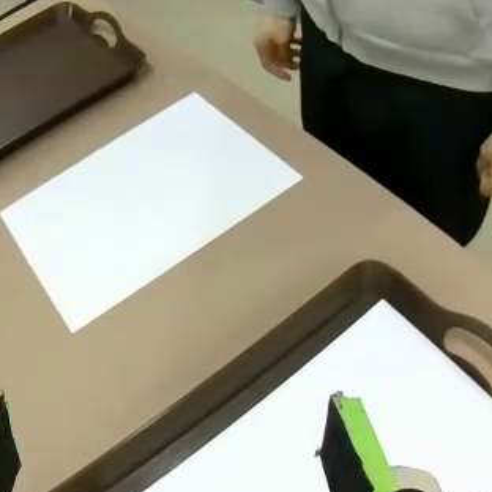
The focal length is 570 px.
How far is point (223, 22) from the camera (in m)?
2.351
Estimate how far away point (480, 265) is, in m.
0.493
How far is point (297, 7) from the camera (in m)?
0.820
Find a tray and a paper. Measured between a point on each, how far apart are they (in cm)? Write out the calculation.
Tray: pixel (46, 68), depth ≈ 83.5 cm
Paper: pixel (103, 229), depth ≈ 62.3 cm
Difference in the image plane ≈ 27.8 cm
Depth difference = 83.5 − 62.3 = 21.2 cm
Straight-line distance = √(difference in the image plane² + depth difference²) = √(27.8² + 21.2²) = 35.0 cm
